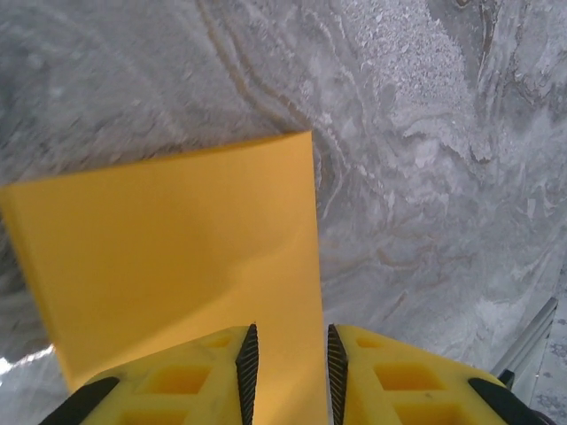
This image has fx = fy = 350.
### To get the tool pointing straight at the orange sheet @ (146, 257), which way do I go and by how much?
left by 1.6 in; up by 0.7 in

### how far ahead of the gripper tips is the orange sheet along its axis
0.5 in

